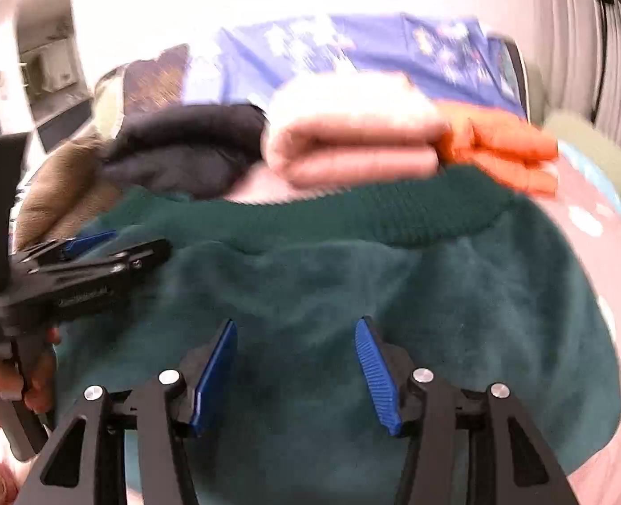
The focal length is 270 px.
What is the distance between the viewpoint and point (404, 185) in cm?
19.8

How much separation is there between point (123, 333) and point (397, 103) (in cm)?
33.1

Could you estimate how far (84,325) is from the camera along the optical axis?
0.417 feet

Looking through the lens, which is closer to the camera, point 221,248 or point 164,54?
point 221,248

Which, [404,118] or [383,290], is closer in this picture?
[383,290]

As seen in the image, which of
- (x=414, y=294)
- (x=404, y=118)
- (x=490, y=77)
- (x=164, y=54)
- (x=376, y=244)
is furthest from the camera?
(x=164, y=54)

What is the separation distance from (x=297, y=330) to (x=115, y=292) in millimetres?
113

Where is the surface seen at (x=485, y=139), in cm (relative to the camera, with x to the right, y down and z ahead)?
(22.7, -14.5, 28.1)

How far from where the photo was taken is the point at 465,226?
0.168 m

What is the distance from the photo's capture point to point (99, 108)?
1.051 metres

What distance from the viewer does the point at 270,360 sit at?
4.81 inches

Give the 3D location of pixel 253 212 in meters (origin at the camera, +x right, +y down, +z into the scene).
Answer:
(-0.043, -0.030, 0.205)

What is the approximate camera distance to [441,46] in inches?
29.52

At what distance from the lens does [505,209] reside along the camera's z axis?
0.170 metres

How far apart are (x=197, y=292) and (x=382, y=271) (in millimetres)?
104

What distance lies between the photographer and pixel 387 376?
0.076m

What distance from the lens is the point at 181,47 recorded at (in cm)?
89.9

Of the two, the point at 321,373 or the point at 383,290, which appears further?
the point at 383,290

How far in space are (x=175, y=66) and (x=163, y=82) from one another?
3.70 inches

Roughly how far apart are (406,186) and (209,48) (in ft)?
3.888

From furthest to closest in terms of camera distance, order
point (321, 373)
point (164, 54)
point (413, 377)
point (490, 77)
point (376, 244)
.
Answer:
point (164, 54), point (490, 77), point (376, 244), point (321, 373), point (413, 377)

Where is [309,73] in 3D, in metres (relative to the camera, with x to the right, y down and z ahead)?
(0.001, -0.667, 0.879)

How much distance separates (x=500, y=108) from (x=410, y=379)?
114.8 cm
